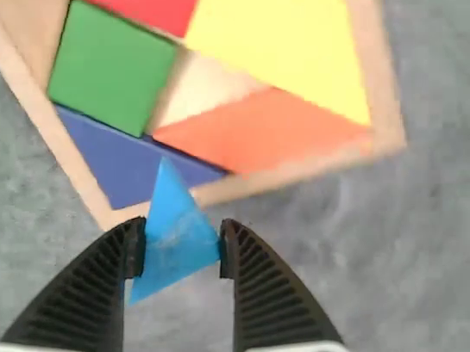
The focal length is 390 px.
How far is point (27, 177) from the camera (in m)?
0.164
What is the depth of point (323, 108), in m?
0.133
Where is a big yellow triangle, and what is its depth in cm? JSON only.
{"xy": [273, 19], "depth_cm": 12.0}
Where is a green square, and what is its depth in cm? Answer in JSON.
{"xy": [112, 65], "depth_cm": 12.9}
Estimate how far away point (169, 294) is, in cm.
19.2
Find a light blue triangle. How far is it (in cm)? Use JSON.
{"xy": [181, 237], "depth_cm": 11.9}
